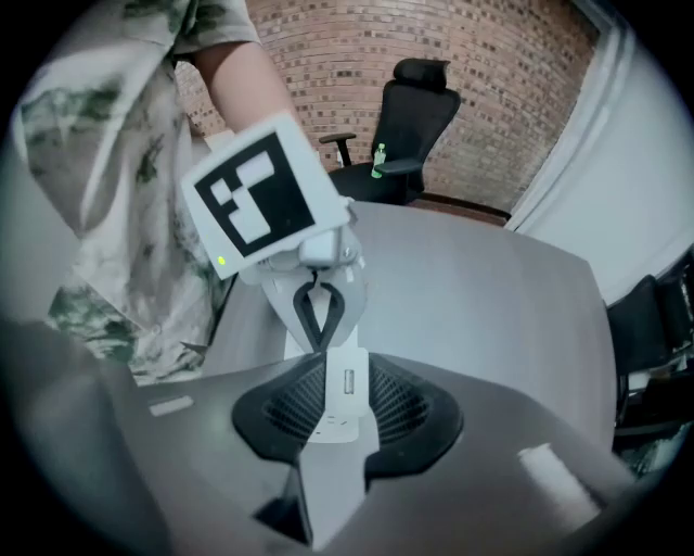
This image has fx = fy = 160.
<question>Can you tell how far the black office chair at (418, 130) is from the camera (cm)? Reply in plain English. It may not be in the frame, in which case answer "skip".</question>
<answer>Looks like 54.0 centimetres.</answer>
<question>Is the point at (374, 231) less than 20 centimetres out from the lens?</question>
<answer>Nope</answer>
